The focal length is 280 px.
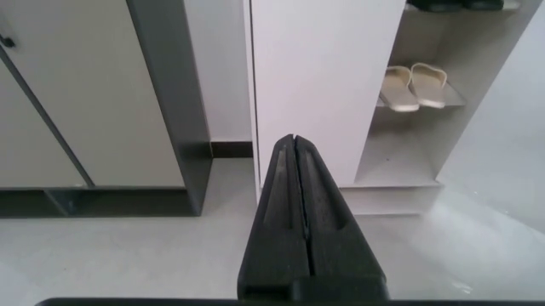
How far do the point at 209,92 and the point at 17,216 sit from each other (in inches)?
28.31

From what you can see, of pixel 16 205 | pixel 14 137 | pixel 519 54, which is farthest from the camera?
pixel 16 205

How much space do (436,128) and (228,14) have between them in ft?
2.142

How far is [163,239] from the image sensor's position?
2.790 feet

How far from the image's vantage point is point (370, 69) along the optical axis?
0.547m

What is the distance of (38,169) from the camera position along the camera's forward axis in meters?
0.750

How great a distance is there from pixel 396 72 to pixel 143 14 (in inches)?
23.52

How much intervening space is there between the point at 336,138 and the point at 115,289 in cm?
69.2

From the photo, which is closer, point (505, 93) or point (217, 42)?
point (505, 93)

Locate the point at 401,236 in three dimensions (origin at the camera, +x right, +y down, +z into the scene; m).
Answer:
(0.394, 0.241, 0.847)

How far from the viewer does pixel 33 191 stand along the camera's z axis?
0.924m

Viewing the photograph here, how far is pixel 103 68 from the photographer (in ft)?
1.791

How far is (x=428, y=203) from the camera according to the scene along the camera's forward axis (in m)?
0.859

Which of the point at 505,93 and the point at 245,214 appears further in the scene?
the point at 245,214

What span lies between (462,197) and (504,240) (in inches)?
6.28

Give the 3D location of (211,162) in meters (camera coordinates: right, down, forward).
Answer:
(-0.216, 0.023, 1.051)

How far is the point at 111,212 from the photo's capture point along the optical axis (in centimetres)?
88.4

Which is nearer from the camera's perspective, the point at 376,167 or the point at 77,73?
the point at 77,73

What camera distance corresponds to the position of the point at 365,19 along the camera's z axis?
0.485 meters

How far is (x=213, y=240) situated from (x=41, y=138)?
505 mm

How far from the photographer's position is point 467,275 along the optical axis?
30.26 inches

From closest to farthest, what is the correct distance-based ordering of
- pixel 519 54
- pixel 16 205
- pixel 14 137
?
pixel 519 54, pixel 14 137, pixel 16 205

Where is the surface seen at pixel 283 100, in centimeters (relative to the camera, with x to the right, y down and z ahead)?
(2.7, -11.7, 59.3)
